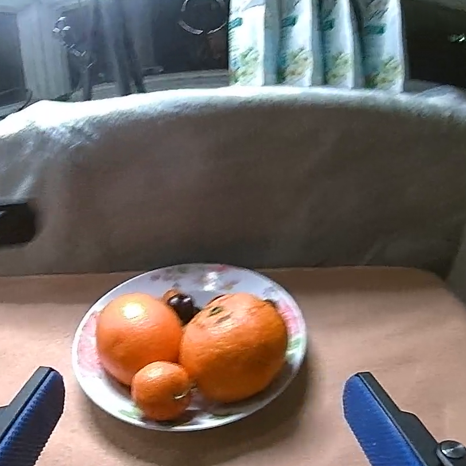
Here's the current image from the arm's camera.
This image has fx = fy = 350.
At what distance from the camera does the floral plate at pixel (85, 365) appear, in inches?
9.8
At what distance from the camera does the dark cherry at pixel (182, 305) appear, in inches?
11.0
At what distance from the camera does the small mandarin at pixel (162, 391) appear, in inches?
7.8
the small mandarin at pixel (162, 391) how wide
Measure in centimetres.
3.6
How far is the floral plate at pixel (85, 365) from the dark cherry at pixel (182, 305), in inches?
3.5
